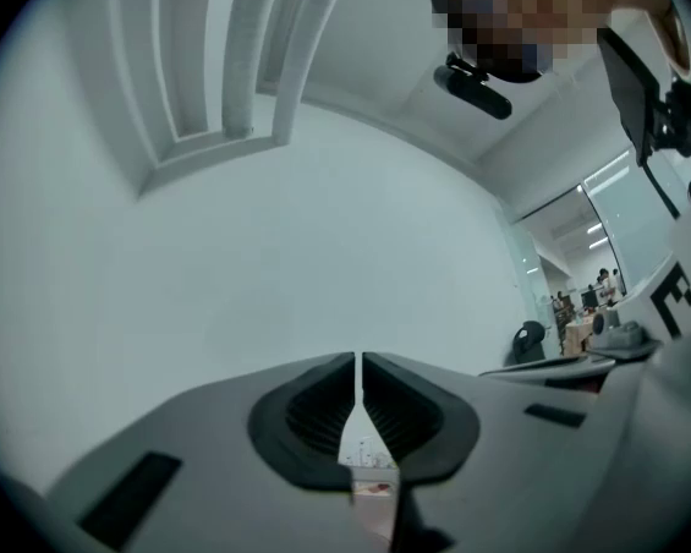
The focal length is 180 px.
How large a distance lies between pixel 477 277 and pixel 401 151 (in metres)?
0.996

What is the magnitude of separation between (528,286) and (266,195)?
2.082m

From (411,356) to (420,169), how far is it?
1.173 metres

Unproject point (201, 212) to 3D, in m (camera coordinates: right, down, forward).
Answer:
(-0.497, -0.211, 0.524)

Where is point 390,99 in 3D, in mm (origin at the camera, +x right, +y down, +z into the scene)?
(423, -1774, 1341)

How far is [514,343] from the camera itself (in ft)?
2.706

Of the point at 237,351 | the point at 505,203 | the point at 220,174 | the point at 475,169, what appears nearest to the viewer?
the point at 237,351

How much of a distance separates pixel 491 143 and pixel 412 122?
121.7 cm

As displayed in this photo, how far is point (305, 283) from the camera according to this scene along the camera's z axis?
0.583 metres

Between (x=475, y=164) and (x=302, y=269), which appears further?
(x=475, y=164)

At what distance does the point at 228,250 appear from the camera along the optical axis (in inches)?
20.71

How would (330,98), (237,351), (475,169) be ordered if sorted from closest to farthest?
(237,351), (330,98), (475,169)

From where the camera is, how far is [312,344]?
0.533 metres

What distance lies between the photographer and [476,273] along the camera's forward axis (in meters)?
0.944

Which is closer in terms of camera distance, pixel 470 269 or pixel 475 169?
pixel 470 269

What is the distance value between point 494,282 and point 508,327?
0.321 metres

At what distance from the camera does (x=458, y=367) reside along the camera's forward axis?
69.7cm

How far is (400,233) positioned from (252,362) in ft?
2.484

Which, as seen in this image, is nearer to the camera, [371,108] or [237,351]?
[237,351]

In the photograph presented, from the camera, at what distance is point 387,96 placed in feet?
4.310

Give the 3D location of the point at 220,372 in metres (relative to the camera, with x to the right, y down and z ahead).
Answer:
(-0.337, 0.260, 0.420)

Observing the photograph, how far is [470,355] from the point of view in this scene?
0.744 m

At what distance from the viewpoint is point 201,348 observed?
0.421 metres
